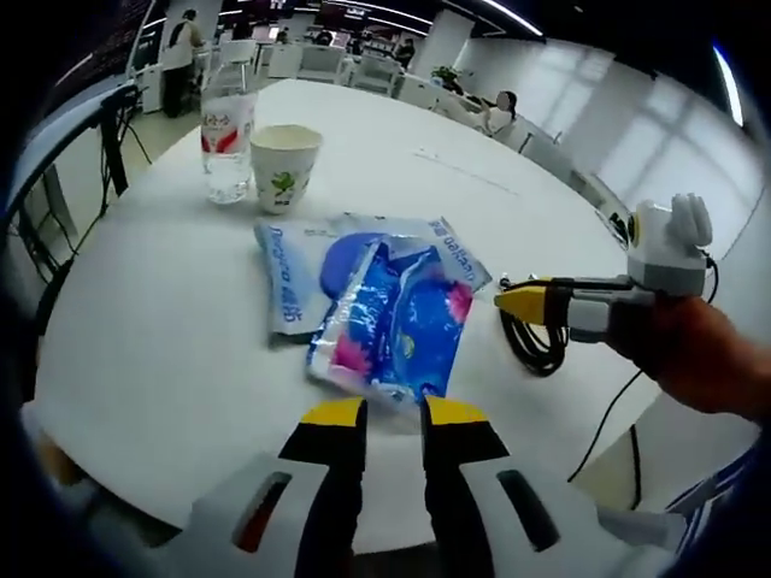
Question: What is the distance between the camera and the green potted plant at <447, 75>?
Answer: 100.7 inches

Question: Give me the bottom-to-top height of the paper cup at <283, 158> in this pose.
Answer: 3.2 inches

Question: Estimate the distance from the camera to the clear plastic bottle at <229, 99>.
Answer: 5.5 inches

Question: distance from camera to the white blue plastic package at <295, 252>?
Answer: 8.1 inches

